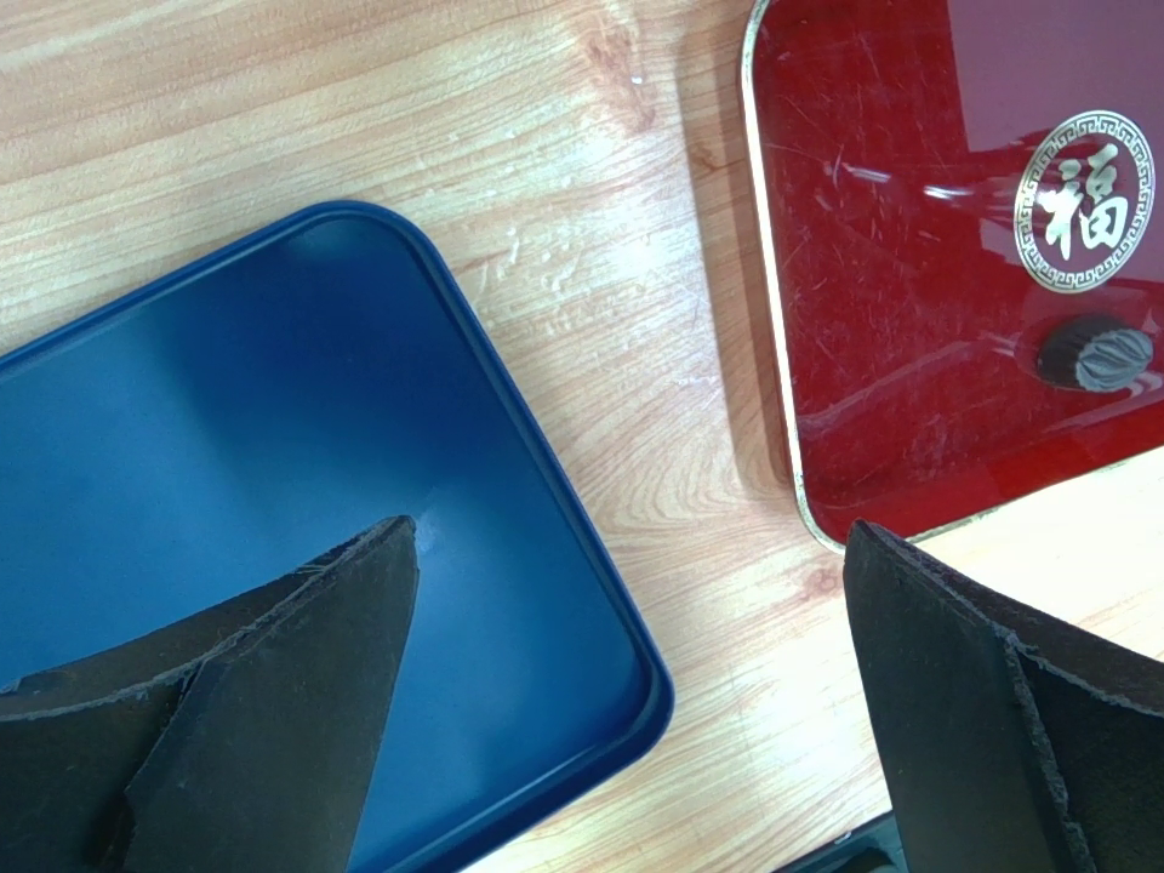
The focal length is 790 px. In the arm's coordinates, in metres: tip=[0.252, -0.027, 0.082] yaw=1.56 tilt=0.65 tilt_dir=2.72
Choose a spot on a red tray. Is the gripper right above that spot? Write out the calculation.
Red tray: pixel (926, 101)
Where the gripper would land: (554, 439)
Offset right in the picture ≈ 0.108 m
Offset up in the picture ≈ 0.091 m
Picture right, in the arm's axes = (cos(yaw), sin(yaw)) = (cos(1.56), sin(1.56)) = (0.011, 1.000)
Picture up, in the arm's axes = (-sin(yaw), cos(yaw)) = (-1.000, 0.011)
Move = offset right × picture right + offset up × picture up = 0.108 × (0.011, 1.000) + 0.091 × (-1.000, 0.011) = (-0.090, 0.109) m
Target = tip + move = (0.252, -0.027) + (-0.090, 0.109) = (0.162, 0.082) m
Length of the move = √((-0.090)² + 0.109²) = 0.141 m
Lined up (within 0.02 m)? 0.141 ≥ 0.02, so no
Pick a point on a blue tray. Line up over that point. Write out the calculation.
Blue tray: pixel (274, 404)
Where the gripper would land: (554, 439)
Offset right in the picture ≈ -0.070 m
Offset up in the picture ≈ 0.013 m
Picture right, in the arm's axes = (cos(yaw), sin(yaw)) = (cos(1.56), sin(1.56)) = (0.011, 1.000)
Picture up, in the arm's axes = (-sin(yaw), cos(yaw)) = (-1.000, 0.011)
Move = offset right × picture right + offset up × picture up = -0.070 × (0.011, 1.000) + 0.013 × (-1.000, 0.011) = (-0.014, -0.070) m
Target = tip + move = (0.252, -0.027) + (-0.014, -0.070) = (0.238, -0.097) m
Length of the move = √((-0.014)² + (-0.070)²) = 0.071 m
Already lined up (within 0.02 m)? 0.071 ≥ 0.02, so no
